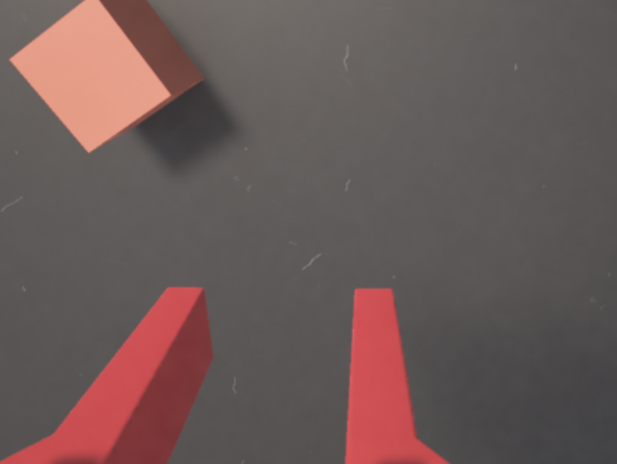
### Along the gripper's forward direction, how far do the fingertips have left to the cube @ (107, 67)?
That'd be 11.0 cm.

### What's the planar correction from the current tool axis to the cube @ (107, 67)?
Correction is 8.3 cm to the left and 4.0 cm up.

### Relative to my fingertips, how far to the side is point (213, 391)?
That's 7.4 cm to the left.

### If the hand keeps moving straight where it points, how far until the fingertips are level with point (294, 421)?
15.4 cm from the fingertips.

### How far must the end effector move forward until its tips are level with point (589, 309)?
Approximately 15.4 cm.

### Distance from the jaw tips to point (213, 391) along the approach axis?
Approximately 15.4 cm.

